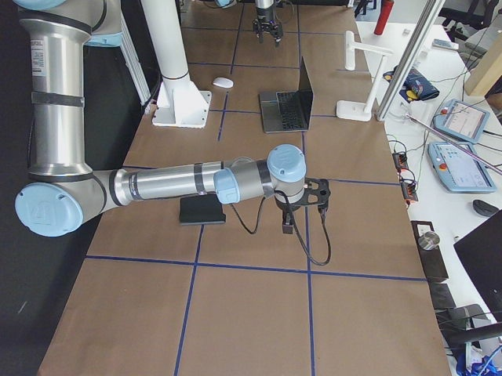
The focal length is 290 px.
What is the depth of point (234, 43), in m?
1.856
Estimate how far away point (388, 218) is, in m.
1.125
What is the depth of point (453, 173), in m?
1.341
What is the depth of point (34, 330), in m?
0.946
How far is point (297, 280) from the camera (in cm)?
99.2
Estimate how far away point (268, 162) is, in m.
0.600
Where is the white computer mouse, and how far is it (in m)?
(218, 81), 1.597 m
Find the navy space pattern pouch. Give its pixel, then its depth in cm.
(416, 86), 172.3 cm
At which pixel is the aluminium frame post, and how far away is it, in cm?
(430, 12), 102.2 cm
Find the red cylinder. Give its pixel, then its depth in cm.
(383, 16), 204.1 cm
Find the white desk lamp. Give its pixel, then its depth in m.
(346, 110), 1.453 m
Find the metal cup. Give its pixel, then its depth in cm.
(427, 240), 108.1 cm
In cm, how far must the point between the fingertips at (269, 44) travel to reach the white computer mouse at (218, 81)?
37.3
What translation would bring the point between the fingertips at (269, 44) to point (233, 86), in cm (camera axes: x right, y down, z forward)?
-18.2, 12.0, 23.2
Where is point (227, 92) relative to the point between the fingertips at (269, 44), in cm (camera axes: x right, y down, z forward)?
-21.5, 15.6, 21.3
